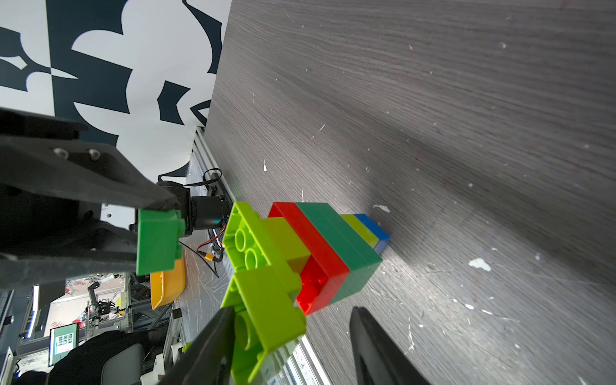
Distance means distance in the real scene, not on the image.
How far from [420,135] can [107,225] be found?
254 mm

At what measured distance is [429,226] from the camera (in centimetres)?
16.7

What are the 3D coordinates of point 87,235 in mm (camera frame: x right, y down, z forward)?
(-146, 27, 151)

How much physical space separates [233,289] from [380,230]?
0.142 metres

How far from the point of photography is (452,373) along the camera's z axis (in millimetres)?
153

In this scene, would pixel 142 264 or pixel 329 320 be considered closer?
pixel 142 264

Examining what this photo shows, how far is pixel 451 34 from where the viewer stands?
0.158 metres

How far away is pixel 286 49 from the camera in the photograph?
31.6 centimetres

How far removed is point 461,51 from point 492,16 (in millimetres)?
21

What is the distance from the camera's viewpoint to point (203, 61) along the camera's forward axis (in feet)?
1.859

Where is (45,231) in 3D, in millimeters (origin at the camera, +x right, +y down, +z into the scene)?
(-163, 22, 139)

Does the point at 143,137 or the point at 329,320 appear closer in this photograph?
the point at 329,320

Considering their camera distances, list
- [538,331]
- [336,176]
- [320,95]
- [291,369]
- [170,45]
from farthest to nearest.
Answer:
[170,45], [291,369], [320,95], [336,176], [538,331]

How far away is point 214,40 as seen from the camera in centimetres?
55.2

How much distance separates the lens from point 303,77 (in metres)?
0.284

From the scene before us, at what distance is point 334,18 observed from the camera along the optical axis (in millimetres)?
245

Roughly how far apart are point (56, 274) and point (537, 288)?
28.1 cm
